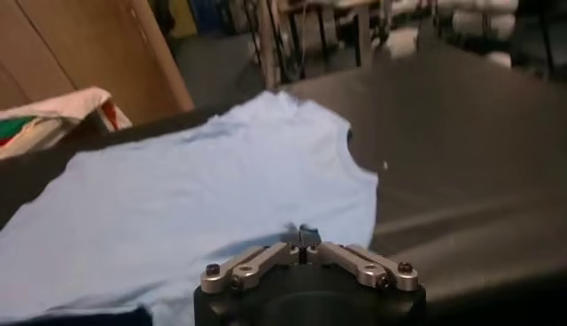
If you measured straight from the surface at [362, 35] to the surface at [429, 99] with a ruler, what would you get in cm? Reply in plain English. Close to 133.9cm.
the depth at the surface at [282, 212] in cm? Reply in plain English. Maybe 36.5cm.
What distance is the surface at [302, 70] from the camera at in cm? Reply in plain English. 232.5cm.
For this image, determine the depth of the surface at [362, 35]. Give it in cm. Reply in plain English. I'd say 166.9cm.
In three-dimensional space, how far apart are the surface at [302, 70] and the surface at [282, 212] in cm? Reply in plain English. Looks like 213.4cm.
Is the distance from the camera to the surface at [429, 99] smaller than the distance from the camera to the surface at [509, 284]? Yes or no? no
